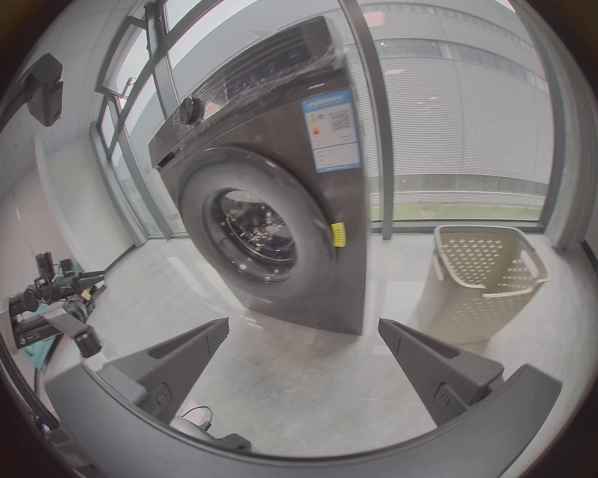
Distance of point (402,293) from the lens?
63.3 cm
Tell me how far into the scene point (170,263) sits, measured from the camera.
148.8 cm
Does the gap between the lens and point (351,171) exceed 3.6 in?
yes
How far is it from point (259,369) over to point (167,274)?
140.8 cm
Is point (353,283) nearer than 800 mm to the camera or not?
yes
